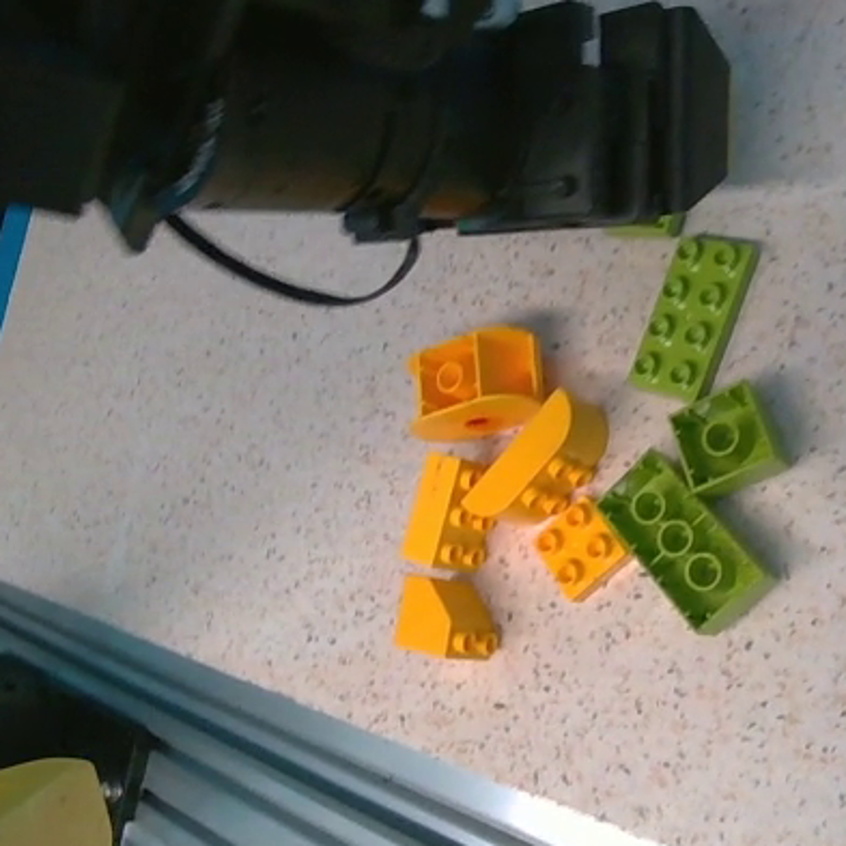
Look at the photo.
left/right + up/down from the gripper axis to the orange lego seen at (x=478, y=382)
0.3 in left / 1.6 in down.
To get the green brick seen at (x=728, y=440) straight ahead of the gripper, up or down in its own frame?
Down.
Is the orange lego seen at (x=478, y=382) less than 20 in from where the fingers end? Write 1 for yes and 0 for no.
1
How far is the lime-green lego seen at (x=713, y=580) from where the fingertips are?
~8.7 in.
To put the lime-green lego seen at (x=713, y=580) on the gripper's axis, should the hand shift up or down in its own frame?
Down.
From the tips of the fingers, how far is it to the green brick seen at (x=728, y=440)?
~9.2 in.
